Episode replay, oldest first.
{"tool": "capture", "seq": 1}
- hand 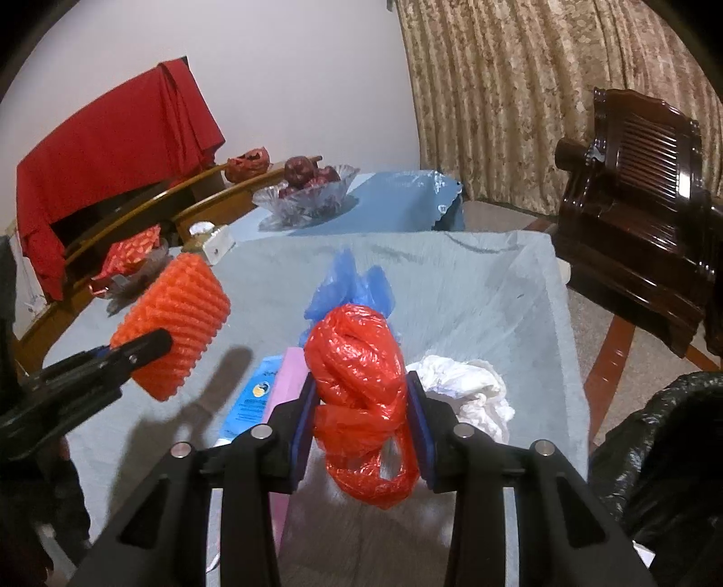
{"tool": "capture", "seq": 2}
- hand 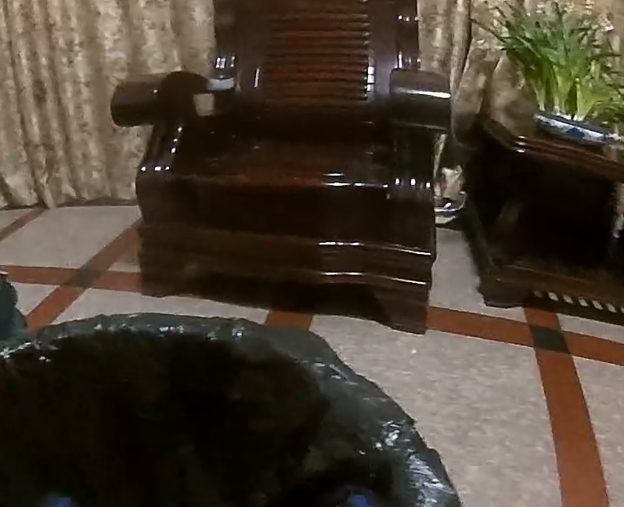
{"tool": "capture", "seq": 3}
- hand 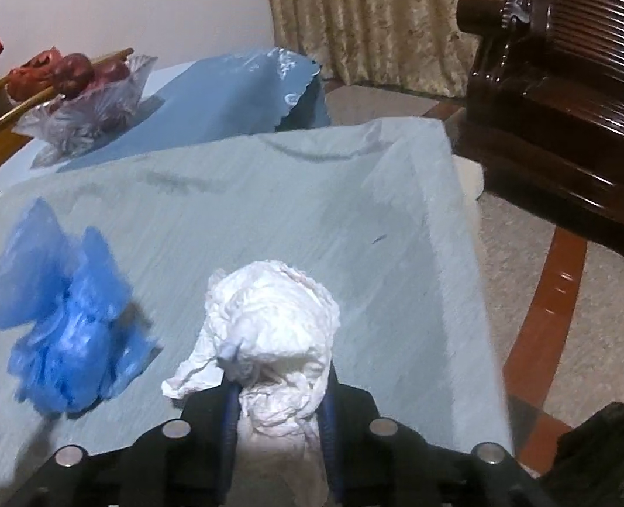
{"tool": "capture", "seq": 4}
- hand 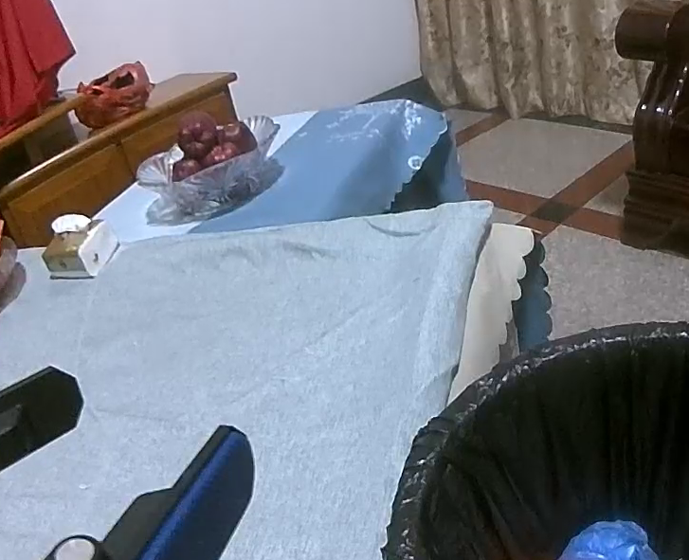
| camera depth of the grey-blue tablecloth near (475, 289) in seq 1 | 28.9 cm |
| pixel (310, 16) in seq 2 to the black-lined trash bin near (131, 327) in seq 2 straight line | 156.0 cm |
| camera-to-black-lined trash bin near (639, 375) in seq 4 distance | 41.0 cm |
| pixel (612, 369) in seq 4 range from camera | 41.5 cm |
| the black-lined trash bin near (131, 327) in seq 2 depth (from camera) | 27.8 cm |
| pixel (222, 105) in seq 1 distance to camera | 115.2 cm |
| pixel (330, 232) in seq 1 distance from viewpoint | 52.6 cm |
